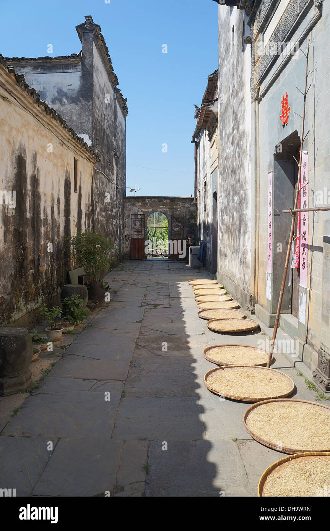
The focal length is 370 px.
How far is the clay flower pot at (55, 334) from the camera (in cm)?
541.8
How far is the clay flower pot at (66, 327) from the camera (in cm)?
605.9
